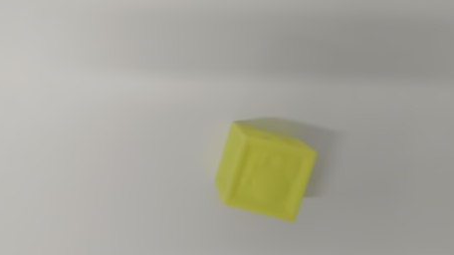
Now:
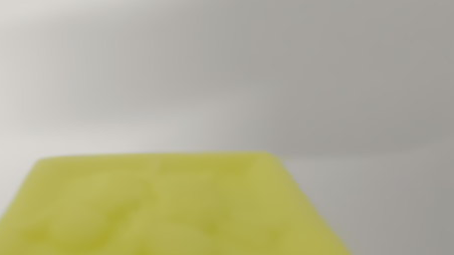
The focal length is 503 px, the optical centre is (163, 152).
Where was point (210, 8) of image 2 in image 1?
[298, 94]
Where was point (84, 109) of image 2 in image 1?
[223, 125]
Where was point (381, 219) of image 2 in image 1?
[351, 218]
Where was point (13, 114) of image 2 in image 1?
[187, 118]
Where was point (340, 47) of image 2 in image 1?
[353, 128]
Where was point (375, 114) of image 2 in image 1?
[361, 164]
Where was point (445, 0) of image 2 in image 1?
[405, 119]
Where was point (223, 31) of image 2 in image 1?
[301, 106]
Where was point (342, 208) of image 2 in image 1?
[334, 208]
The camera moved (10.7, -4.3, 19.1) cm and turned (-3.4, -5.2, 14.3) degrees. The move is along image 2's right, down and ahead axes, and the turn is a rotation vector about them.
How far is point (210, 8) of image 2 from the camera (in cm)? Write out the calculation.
Same point in image 1: (298, 94)
Lens distortion: small
With the camera's turn undone = (298, 94) rotated by (3.4, 5.2, -14.3) degrees = (326, 23)
Disparity in x = 326 − 210 = 116 px
Pixels from centre = 326 − 163 = 163 px
Depth = (focal length × move right − pixels from centre × move ahead) ÷ disparity = (503 × 10.7 − 163 × 19.1) ÷ 116 = (5382.1 − 3113.3) ÷ 116 = 2268.8 ÷ 116 = 19.6 cm
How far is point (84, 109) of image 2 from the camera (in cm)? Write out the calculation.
Same point in image 1: (223, 125)
Lens distortion: small
With the camera's turn undone = (223, 125) rotated by (3.4, 5.2, -14.3) degrees = (257, 75)
Disparity in x = 257 − 84 = 173 px
Pixels from centre = 257 − 163 = 94 px
Depth = (focal length × move right − pixels from centre × move ahead) ÷ disparity = (503 × 10.7 − 94 × 19.1) ÷ 173 = (5382.1 − 1795.4) ÷ 173 = 3586.7 ÷ 173 = 20.7 cm
